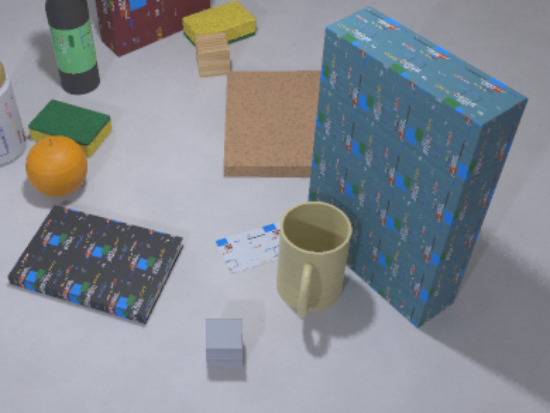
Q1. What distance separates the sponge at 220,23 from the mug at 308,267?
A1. Roughly 54.4 cm.

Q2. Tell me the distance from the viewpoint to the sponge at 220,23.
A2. Roughly 116.9 cm.

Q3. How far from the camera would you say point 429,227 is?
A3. Roughly 73.4 cm.

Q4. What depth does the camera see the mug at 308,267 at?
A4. Roughly 77.2 cm.

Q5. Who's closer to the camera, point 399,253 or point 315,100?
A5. Point 399,253.

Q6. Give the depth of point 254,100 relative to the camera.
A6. Roughly 105.7 cm.

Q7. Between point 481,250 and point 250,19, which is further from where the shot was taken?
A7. Point 250,19.

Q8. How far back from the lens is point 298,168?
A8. Roughly 97.2 cm.

